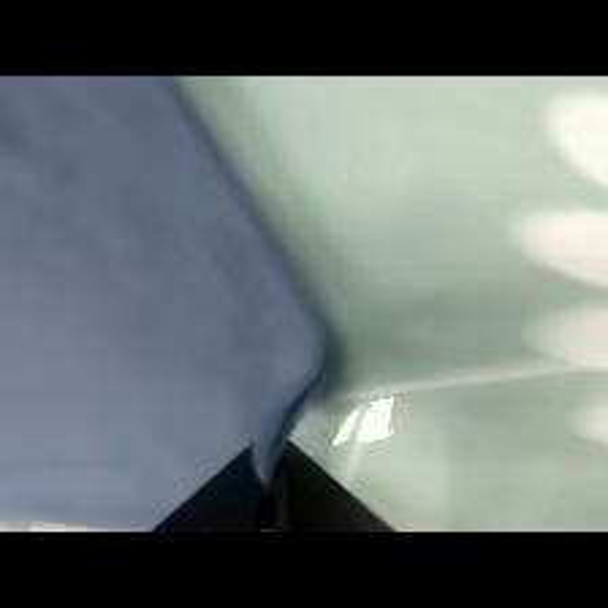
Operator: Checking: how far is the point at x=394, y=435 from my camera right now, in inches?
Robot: 7 in
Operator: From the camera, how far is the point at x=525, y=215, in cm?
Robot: 12 cm
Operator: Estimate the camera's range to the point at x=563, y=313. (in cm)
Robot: 13 cm
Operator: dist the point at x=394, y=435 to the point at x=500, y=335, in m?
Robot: 0.05 m
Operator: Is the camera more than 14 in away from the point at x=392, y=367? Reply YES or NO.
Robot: NO
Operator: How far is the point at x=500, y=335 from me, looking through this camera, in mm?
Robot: 141 mm
